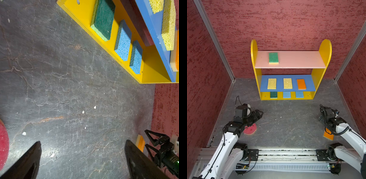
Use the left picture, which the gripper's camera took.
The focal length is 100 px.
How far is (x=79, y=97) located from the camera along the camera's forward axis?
26.6cm

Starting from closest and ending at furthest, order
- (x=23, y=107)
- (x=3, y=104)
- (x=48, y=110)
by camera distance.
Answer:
(x=3, y=104), (x=23, y=107), (x=48, y=110)

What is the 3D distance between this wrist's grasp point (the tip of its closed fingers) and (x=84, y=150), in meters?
0.218

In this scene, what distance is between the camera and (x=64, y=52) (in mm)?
233

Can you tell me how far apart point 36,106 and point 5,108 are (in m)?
0.048

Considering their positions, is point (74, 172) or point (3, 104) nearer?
point (3, 104)

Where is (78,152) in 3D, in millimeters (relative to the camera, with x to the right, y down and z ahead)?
(-29, 157, 268)

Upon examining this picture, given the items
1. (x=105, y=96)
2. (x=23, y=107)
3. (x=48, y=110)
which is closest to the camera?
(x=23, y=107)

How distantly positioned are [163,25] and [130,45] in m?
0.180

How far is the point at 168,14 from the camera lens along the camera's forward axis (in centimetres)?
26.9

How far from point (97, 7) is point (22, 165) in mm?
329

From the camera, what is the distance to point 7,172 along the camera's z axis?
5.9 cm

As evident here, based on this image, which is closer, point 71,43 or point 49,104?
point 49,104

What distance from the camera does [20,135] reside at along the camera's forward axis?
0.563 feet

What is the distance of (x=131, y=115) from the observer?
0.494 m

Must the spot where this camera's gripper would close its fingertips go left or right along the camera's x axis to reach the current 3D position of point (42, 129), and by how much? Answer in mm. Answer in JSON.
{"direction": "left", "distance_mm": 89}

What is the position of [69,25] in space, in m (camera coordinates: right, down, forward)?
(-0.049, -0.145, 0.242)

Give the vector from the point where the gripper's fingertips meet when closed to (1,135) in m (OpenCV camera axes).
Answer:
(-0.110, 0.007, 0.032)

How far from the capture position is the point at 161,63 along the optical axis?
0.504 m

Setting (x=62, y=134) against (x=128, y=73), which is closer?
(x=62, y=134)

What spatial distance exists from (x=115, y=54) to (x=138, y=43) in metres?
0.179

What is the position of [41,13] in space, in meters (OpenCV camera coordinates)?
(-0.097, -0.142, 0.193)

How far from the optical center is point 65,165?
23.8 cm

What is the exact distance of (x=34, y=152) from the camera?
0.079 m

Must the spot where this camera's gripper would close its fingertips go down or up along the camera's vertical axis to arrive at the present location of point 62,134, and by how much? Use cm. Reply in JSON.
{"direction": "down", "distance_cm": 4.8}

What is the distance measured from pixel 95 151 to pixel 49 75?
25.5 cm

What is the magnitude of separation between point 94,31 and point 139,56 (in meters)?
0.286
